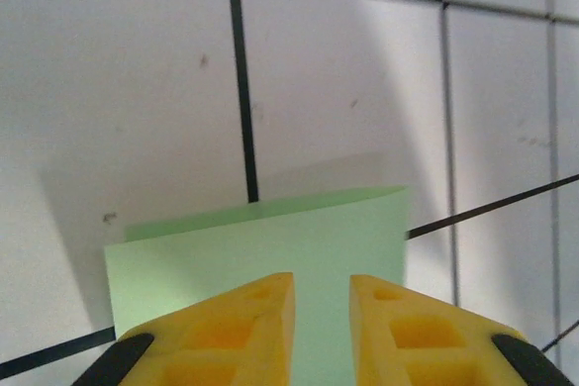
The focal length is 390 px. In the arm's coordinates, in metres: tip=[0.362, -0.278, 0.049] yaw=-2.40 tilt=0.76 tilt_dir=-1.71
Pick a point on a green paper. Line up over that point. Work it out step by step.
Green paper: at (327, 238)
Where the gripper would land: (255, 260)
Offset right in the picture: about 0.027 m
Offset up in the picture: about 0.004 m
Picture right, in the arm's axes = (cos(yaw), sin(yaw)) = (cos(-2.40), sin(-2.40)) = (-0.737, -0.675)
Picture up, in the arm's axes = (-sin(yaw), cos(yaw)) = (0.675, -0.737)
Move = offset right * picture right + offset up * picture up = 0.027 * (-0.737, -0.675) + 0.004 * (0.675, -0.737) = (-0.017, -0.021) m
New position = tip + move = (0.362, -0.278) + (-0.017, -0.021) = (0.345, -0.299) m
Length of the move = sqrt((-0.017)^2 + (-0.021)^2) = 0.027 m
Lined up before moving (within 0.02 m)? 0.027 >= 0.02, so no
